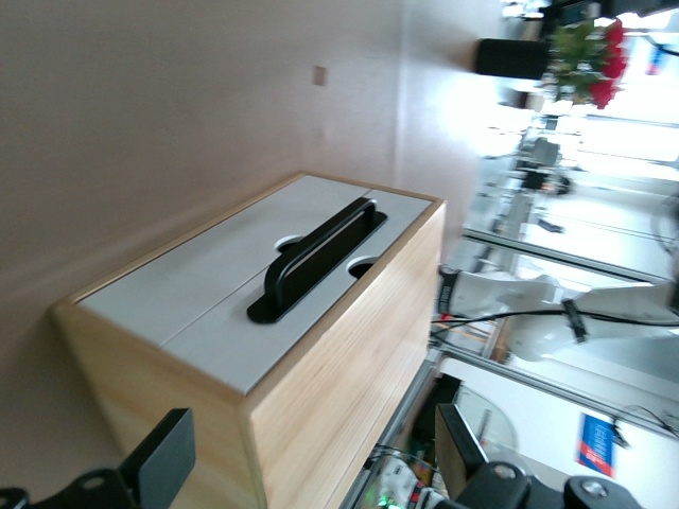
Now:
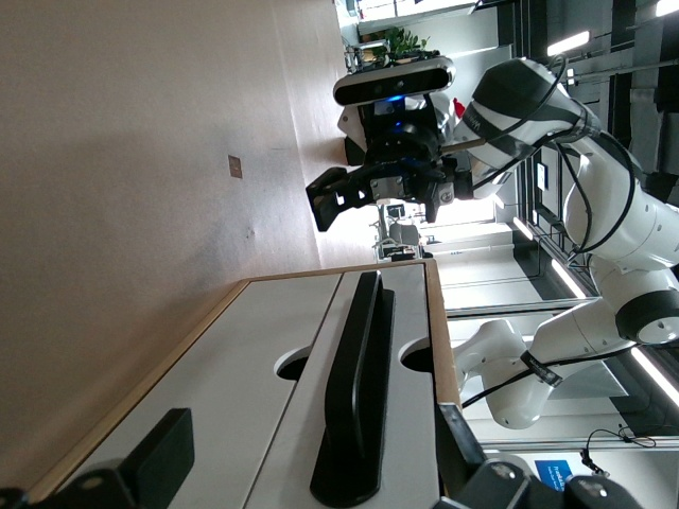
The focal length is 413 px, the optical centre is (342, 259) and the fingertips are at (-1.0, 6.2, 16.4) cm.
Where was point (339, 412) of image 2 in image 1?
[272, 279]
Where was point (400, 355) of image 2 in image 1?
[352, 262]
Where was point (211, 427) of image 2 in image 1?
[222, 264]
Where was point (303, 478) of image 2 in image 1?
[247, 304]
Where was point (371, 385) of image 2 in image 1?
[314, 272]
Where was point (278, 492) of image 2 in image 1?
[233, 306]
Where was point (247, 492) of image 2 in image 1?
[220, 300]
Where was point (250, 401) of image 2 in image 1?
[251, 257]
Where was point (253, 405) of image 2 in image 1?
[250, 260]
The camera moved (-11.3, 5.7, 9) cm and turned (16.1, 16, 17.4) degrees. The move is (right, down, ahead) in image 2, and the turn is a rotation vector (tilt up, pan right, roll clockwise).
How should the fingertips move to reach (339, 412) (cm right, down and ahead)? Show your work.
In image 1: (272, 279)
Lens distortion: small
With the camera's turn undone = (272, 279) rotated by (-16.1, -16, -17.4) degrees = (166, 450)
Disparity in x = 166 - 339 = -173 px
Pixels from centre = 166 - 342 = -176 px
Depth = (focal length · move right - pixels from centre · move ahead) / disparity = (413 · (-11.3) - (-176) · 9) / (-173) = (-4666.9 - (-1584)) / (-173) = -3082.9 / (-173) = 17.8 cm
Right of the camera = (x - centre x) · depth / focal length = (339 - 342) · 17.8 / 413 = -0.1 cm
Down from the camera = (y - centre y) · depth / focal length = (412 - 259) · 17.8 / 413 = 6.6 cm
Offset = (right, down, depth) - fingertips = (-0.1, 6.6, 17.8) - (-1.0, 6.2, 16.4) = (0.9, 0.4, 1.4) cm
Would the fingertips close on that exact spot? maybe
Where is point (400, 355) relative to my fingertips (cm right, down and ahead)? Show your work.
In image 1: (352, 262)
Lens distortion: small
With the camera's turn undone = (352, 262) rotated by (-16.1, -16, -17.4) degrees = (252, 398)
Disparity in x = 252 - 400 = -148 px
Pixels from centre = 252 - 342 = -90 px
Depth = (focal length · move right - pixels from centre · move ahead) / disparity = (413 · (-11.3) - (-90) · 9) / (-148) = (-4666.9 - (-810)) / (-148) = -3856.9 / (-148) = 26.1 cm
Right of the camera = (x - centre x) · depth / focal length = (400 - 342) · 26.1 / 413 = 3.7 cm
Down from the camera = (y - centre y) · depth / focal length = (355 - 259) · 26.1 / 413 = 6.1 cm
Offset = (right, down, depth) - fingertips = (3.7, 6.1, 26.1) - (-1.0, 6.2, 16.4) = (4.7, -0.1, 9.7) cm
Would the fingertips close on that exact spot? no
